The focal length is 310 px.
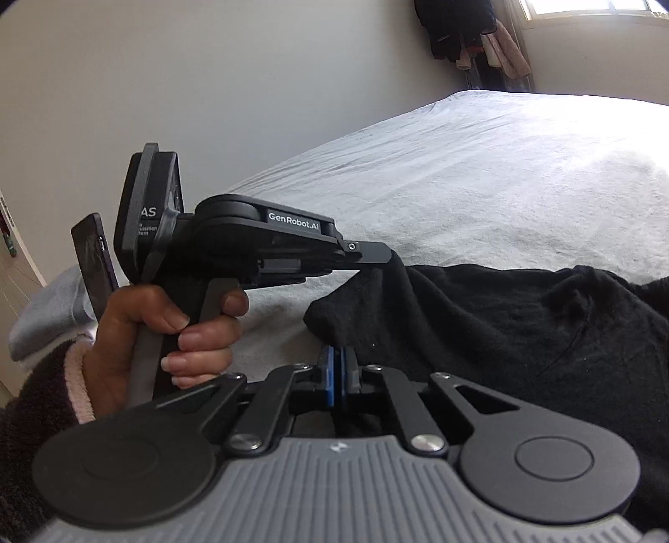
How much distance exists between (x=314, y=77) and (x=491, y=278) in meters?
1.662

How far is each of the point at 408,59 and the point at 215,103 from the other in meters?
1.316

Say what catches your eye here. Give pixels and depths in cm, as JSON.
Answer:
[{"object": "black garment", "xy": [501, 326], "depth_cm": 15.1}, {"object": "plain light wall", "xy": [208, 84], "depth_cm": 117.5}]

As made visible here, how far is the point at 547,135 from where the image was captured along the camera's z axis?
42.1 centimetres

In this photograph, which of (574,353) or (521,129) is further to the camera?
(521,129)

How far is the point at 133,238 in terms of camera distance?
0.141 m

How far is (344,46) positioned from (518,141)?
4.988 ft

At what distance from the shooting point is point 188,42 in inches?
40.85

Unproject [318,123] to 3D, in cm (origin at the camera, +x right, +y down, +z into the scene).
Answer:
(-9.6, -82.8, 153.4)

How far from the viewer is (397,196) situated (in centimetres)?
37.4

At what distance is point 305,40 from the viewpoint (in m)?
1.324

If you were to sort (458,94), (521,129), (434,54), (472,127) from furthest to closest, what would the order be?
(434,54)
(458,94)
(472,127)
(521,129)

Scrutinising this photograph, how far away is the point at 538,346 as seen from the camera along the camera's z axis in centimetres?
12.9

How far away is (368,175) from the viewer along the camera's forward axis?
0.499 meters

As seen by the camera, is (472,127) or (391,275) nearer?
(391,275)

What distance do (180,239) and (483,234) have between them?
0.228m

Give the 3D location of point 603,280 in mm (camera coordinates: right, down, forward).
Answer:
(158, 2, 133)

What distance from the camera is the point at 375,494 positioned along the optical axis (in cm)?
4.3
